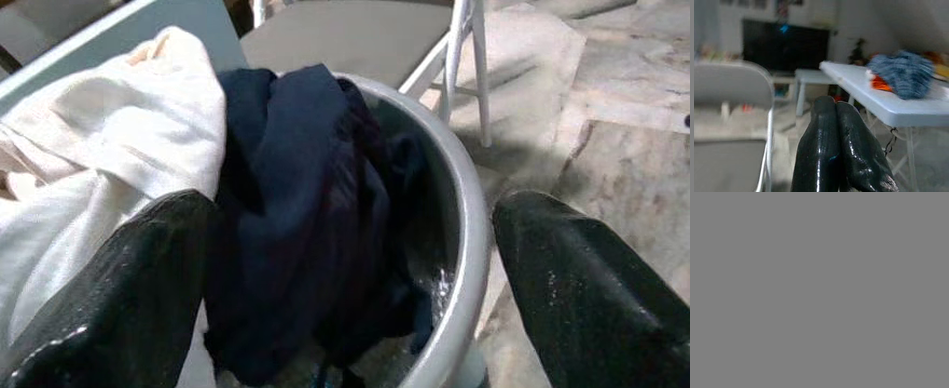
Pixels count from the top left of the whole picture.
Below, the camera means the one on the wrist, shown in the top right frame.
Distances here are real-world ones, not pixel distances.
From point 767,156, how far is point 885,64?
0.61 m

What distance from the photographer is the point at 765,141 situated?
0.77 metres

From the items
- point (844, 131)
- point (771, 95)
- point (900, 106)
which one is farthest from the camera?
point (771, 95)

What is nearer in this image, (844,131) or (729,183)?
(844,131)

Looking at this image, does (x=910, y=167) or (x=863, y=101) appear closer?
(x=863, y=101)

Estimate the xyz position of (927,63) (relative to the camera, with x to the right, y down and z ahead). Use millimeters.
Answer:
(383, -117, 583)

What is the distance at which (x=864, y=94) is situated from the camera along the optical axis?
59.1cm

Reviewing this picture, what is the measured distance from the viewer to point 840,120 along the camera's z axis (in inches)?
2.87

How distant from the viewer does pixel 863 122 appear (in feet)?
0.23

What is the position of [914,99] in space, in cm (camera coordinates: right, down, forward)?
(34.2, 1.3, 59.5)

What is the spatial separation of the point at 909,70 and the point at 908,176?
27.11 inches

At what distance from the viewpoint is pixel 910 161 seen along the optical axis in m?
0.86

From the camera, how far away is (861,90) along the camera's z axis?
61.1cm

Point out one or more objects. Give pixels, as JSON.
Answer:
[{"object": "grey folding chair", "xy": [730, 86]}]

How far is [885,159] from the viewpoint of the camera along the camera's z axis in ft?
0.20

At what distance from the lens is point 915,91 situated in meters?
0.59

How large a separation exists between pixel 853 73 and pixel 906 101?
381mm

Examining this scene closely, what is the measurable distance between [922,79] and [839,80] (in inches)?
14.39
